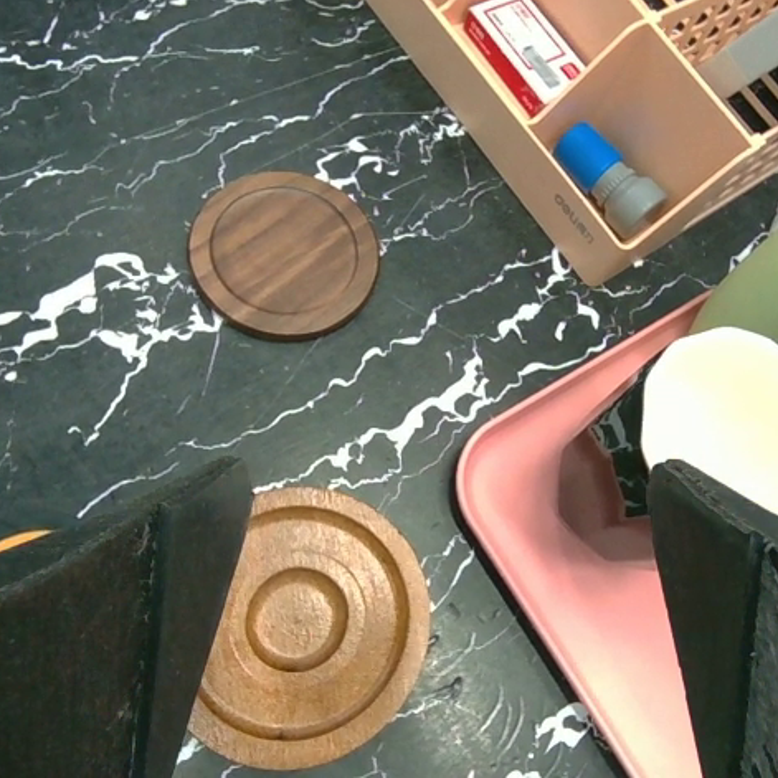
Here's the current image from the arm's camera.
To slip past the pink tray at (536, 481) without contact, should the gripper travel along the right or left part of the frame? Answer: Left.
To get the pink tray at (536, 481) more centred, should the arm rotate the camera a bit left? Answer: No.
